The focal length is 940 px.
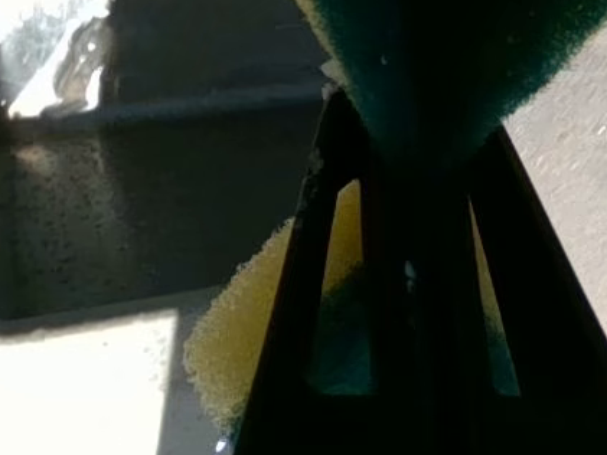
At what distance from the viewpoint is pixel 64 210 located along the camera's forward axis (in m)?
0.440

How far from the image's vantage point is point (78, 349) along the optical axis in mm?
351

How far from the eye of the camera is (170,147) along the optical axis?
0.512 meters

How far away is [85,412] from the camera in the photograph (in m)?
0.361

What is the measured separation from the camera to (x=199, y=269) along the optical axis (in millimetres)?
384

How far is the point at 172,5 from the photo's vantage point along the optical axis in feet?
1.754

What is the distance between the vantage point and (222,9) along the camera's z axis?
546 millimetres

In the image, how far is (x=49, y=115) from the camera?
0.523 meters
